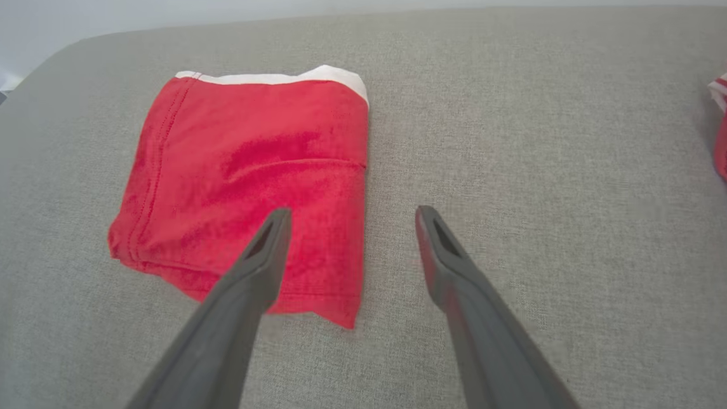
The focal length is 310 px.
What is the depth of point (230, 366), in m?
0.063
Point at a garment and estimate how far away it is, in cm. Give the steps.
Location: (242, 190)
Edges: (134, 158), (364, 202)
Size in pixels = √((364 - 134)² + (202 - 158)²) = 234 px
Physical size ≈ 16.7 cm
Depth = focal length · physical size / size in pixels = 310 · 16.7 / 234 = 22.1 cm
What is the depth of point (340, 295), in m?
0.177
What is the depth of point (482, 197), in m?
0.209
